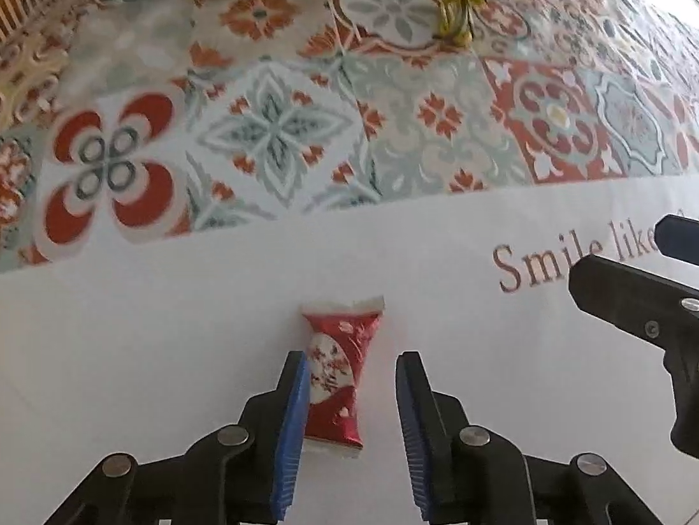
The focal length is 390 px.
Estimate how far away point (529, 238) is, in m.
0.196
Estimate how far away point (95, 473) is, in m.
0.061
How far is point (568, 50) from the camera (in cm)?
25.6
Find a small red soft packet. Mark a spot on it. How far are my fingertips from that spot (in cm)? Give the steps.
Where the fingertips would meet: at (351, 366), depth ≈ 13.1 cm
Small red soft packet: at (338, 372), depth ≈ 14.6 cm
Ahead = object depth - fingertip depth = 14.6 - 13.1 = 1.5 cm
Right of the fingertips ≈ -0.5 cm
Down from the fingertips ≈ 0.6 cm
Distance = √(ahead² + right² + down²) = √(1.5² + (-0.5)² + 0.6²) = 1.7 cm
